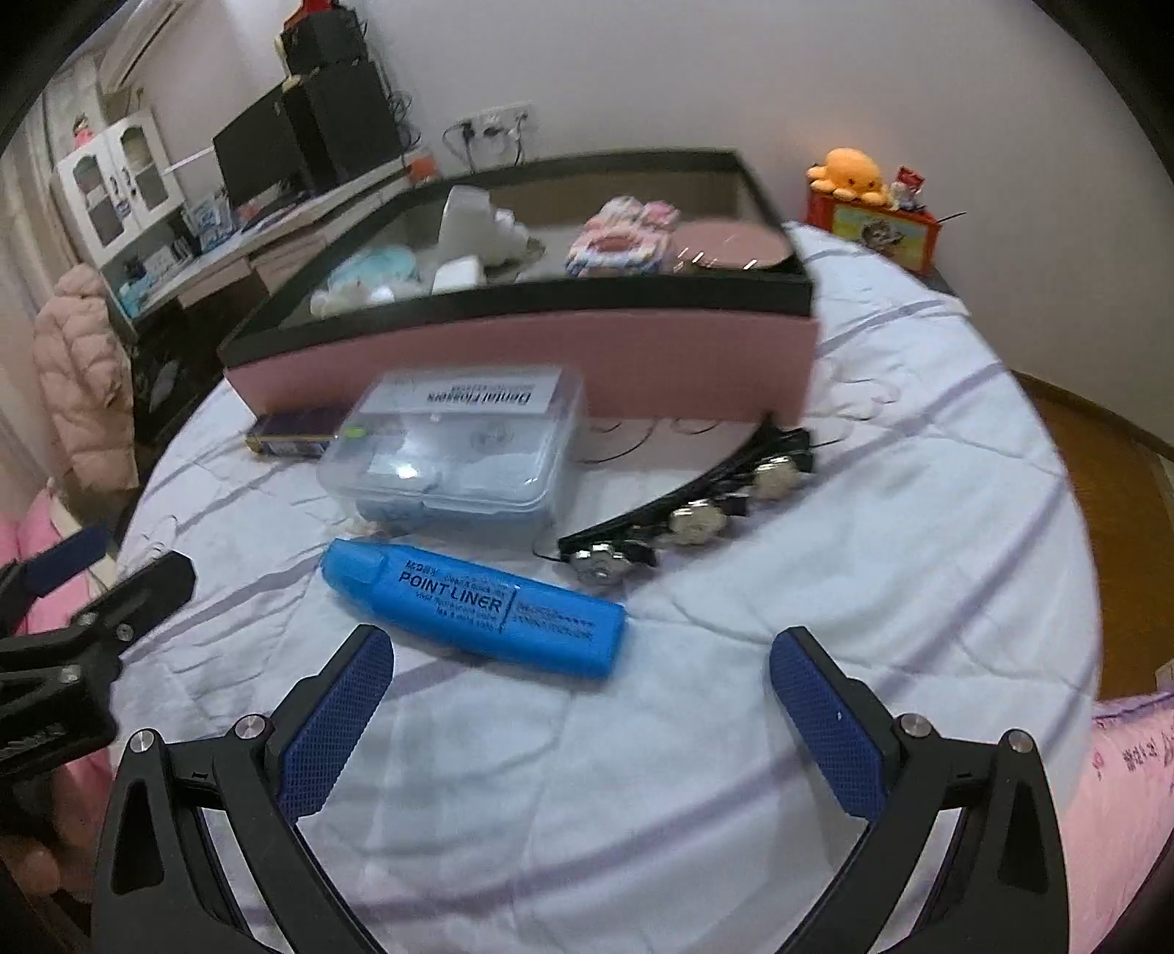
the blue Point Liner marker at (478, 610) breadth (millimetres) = 25
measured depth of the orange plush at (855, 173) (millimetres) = 662
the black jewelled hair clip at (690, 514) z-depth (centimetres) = 12.6
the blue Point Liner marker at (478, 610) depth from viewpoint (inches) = 4.7
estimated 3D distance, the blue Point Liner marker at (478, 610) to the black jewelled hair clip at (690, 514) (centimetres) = 6.5
